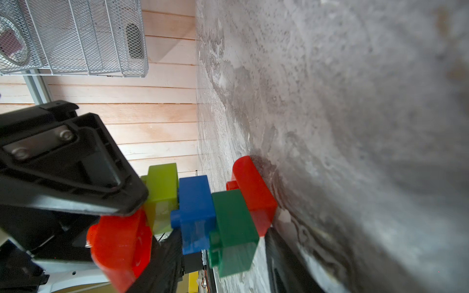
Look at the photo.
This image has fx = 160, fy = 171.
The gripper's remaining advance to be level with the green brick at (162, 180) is 2.5 centimeters.
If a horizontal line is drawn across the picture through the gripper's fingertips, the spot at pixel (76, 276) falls below it.
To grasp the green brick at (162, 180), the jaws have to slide left.
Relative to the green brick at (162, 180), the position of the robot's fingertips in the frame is lower.
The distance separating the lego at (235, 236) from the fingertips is 1.7 centimeters.
